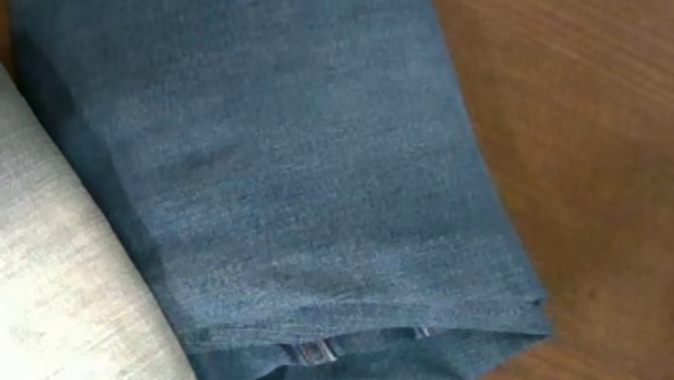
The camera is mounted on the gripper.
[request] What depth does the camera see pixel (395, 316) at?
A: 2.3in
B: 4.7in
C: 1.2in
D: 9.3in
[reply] D
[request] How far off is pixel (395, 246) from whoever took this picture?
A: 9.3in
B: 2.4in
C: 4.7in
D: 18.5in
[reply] A
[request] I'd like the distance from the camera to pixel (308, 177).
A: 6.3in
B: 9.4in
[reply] B
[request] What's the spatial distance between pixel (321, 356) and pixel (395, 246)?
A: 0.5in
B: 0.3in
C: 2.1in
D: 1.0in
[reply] C
